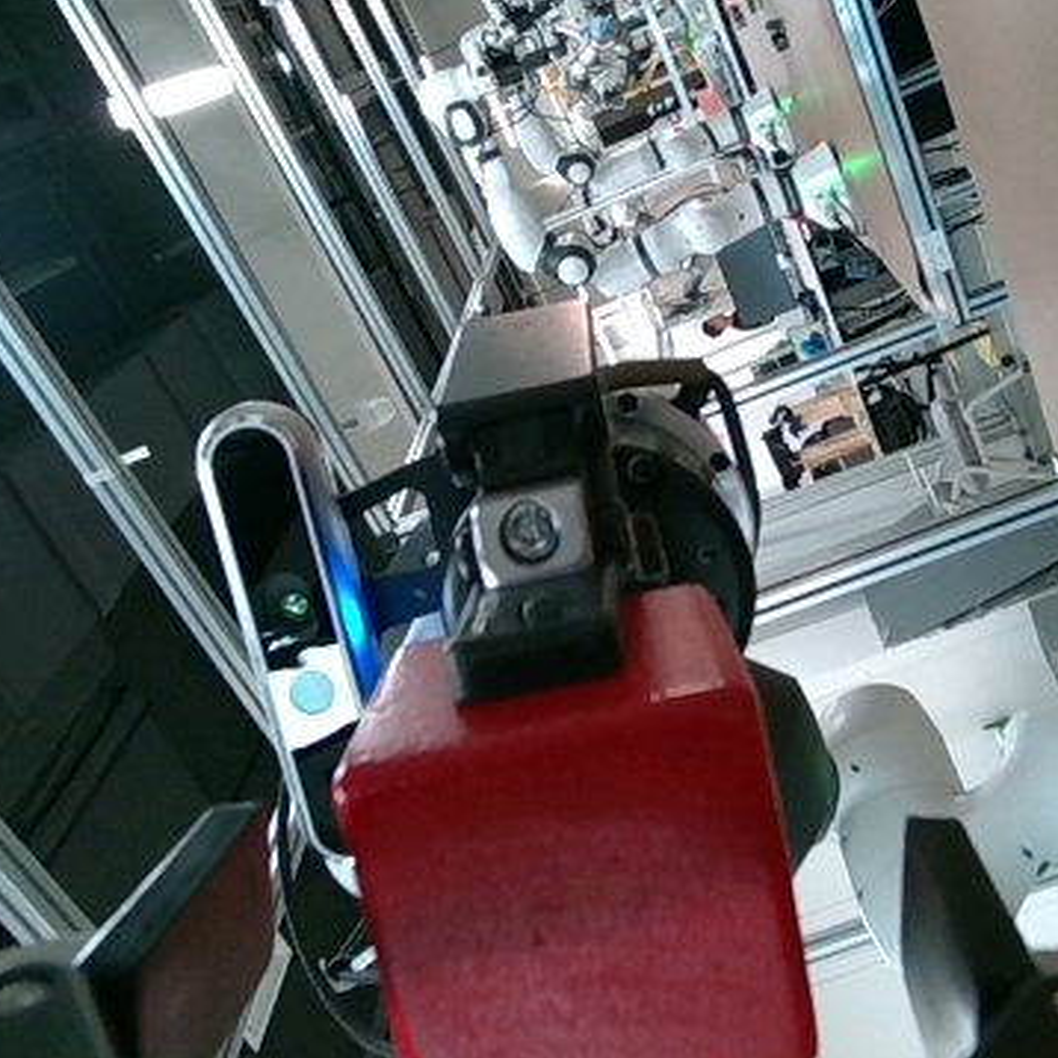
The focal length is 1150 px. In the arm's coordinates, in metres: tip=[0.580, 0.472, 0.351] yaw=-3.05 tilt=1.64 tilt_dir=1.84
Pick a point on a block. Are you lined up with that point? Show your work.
Block: at (574, 899)
Going straight down, the gripper lands at: (646, 824)
Error right in the image ≈ 0.004 m
Error up in the image ≈ 0.006 m, after correcting for the viewing angle (in raw pixels, the point is below the landing spot)
Image right, in the arm's axes = (cos(yaw), sin(yaw)) = (cos(-3.05), sin(-3.05)) = (-0.996, -0.091)
Image up, in the arm's axes = (-sin(yaw), cos(yaw)) = (0.091, -0.996)
Move = error right * image right + error up * image up = 0.004 * (-0.996, -0.091) + 0.006 * (0.091, -0.996) = (-0.003, -0.006) m
New position = tip + move = (0.580, 0.472) + (-0.003, -0.006) = (0.577, 0.466) m
Distance to move = sqrt((-0.003)^2 + (-0.006)^2) = 0.007 m
Lined up (within 0.02 m)? 0.007 < 0.02, so yes
